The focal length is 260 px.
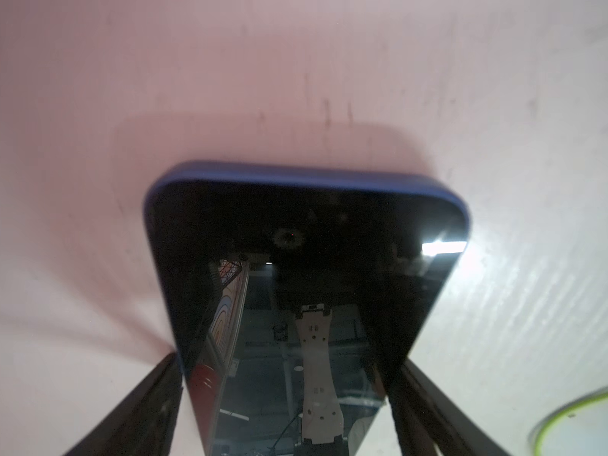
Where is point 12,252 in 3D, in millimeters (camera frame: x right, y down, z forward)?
(-76, 6, 60)

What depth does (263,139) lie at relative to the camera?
53 millimetres

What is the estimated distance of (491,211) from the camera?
0.222 ft

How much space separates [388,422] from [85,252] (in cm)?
13.5

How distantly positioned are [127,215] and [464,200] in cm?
8.2

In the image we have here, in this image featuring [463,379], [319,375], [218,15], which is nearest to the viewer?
[218,15]

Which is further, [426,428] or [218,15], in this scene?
[426,428]

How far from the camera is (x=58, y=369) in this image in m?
0.086

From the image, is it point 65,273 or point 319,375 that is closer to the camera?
point 65,273

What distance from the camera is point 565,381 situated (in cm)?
11.4

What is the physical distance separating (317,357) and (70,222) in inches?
3.02

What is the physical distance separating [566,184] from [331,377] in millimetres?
80

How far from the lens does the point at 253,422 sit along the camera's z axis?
9.7cm

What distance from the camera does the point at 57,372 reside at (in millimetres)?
87

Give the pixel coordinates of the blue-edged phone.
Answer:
[310, 221]

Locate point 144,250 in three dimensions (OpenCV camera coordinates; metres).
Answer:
(-0.042, 0.006, 0.064)

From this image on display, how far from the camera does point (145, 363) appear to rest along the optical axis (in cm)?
8.8

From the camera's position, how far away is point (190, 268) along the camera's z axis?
0.062 metres
